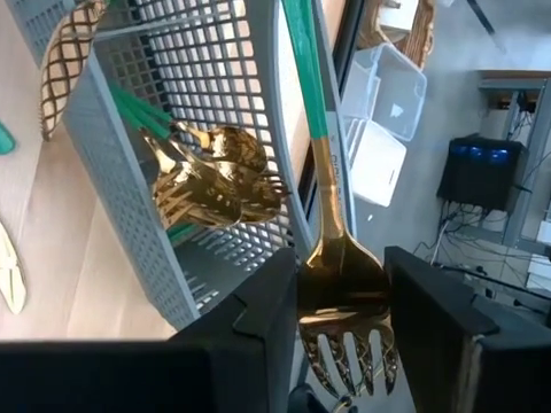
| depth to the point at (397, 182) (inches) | 87 |
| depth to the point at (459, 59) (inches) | 94 |
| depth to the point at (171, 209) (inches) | 9 |
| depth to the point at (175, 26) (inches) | 11 |
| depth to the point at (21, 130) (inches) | 11 |
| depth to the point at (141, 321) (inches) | 15 |
